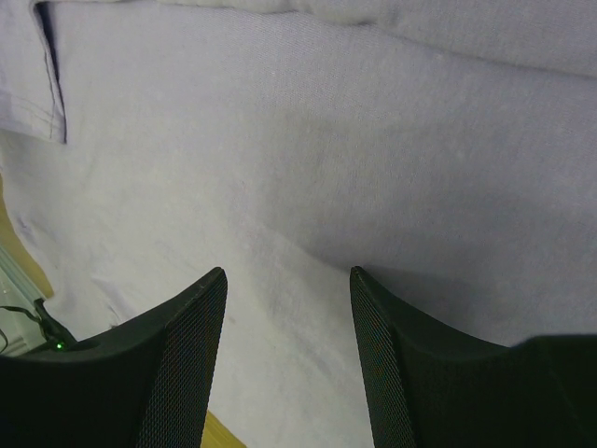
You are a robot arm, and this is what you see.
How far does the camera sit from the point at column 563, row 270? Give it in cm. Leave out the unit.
10.4
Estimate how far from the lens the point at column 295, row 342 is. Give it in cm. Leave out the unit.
19.1
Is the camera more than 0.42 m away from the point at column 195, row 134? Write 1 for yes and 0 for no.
0
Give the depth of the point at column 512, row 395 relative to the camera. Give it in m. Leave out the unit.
0.041
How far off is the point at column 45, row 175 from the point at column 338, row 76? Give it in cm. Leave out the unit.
32.4
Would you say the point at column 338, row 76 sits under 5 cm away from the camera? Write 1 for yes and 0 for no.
0
